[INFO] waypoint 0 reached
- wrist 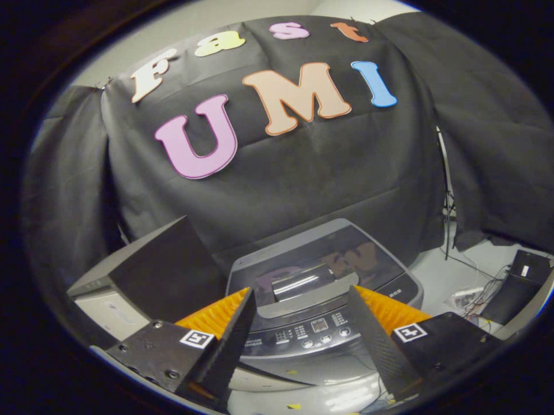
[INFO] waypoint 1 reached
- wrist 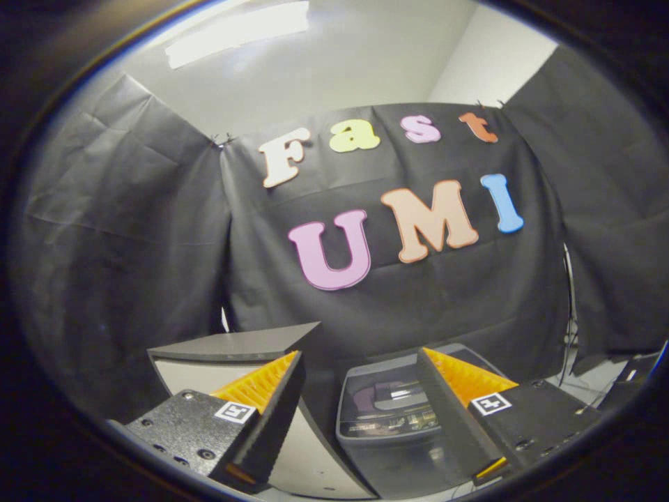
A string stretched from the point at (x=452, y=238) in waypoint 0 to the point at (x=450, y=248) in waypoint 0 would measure 92mm.
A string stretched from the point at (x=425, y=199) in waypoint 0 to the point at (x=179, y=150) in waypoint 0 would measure 1052mm.
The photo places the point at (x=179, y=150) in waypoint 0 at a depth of 576mm.
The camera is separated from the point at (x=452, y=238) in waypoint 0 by 750mm.
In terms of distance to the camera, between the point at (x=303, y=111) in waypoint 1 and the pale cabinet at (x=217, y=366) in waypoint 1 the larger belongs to the point at (x=303, y=111) in waypoint 1.
